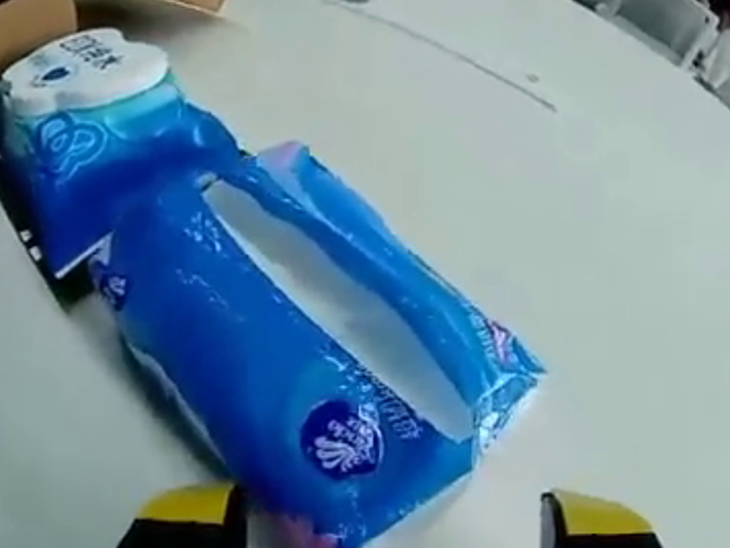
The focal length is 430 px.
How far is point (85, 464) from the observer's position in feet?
0.402

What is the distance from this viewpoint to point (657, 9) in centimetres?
131.6

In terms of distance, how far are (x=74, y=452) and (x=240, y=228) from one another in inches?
4.17

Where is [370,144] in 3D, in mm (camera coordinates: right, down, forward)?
(2, -77, 249)

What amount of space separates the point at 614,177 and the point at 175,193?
303 mm

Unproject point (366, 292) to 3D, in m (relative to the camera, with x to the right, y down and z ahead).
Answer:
(0.000, 0.005, 0.114)

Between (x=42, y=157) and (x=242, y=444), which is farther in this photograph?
(x=42, y=157)

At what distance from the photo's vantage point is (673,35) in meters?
1.344

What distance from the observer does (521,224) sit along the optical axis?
0.232 meters

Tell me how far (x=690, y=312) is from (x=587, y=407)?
12.5 cm

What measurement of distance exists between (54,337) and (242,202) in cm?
10.8

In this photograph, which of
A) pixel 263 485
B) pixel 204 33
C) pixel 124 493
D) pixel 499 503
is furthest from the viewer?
pixel 204 33

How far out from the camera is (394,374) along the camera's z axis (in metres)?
0.104

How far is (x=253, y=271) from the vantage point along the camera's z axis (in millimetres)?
113

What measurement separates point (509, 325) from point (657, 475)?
106mm

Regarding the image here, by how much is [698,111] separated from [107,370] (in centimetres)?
76.0

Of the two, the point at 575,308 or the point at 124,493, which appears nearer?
the point at 124,493

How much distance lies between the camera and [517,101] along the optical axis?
324 millimetres

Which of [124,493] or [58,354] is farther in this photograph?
[58,354]

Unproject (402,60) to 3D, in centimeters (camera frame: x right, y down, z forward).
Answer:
(2.9, -17.7, 32.7)

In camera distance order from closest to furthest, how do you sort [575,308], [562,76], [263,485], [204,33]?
[263,485]
[575,308]
[204,33]
[562,76]

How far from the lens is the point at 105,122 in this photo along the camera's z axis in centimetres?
13.7

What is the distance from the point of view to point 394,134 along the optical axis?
26.0cm
